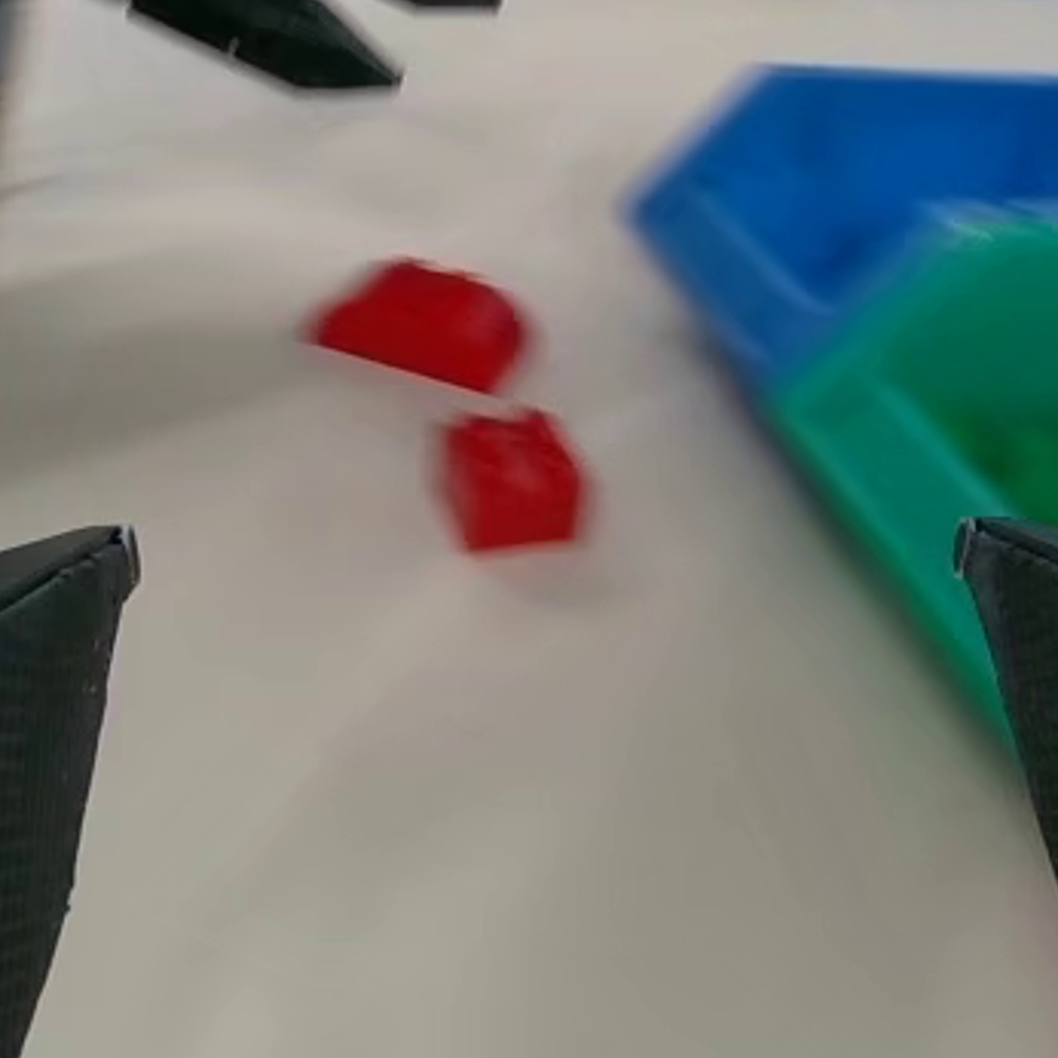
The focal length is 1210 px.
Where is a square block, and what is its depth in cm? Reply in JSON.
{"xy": [512, 478], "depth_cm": 28.7}
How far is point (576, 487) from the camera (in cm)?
28.9
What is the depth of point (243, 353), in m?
0.35
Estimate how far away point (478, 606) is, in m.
0.27
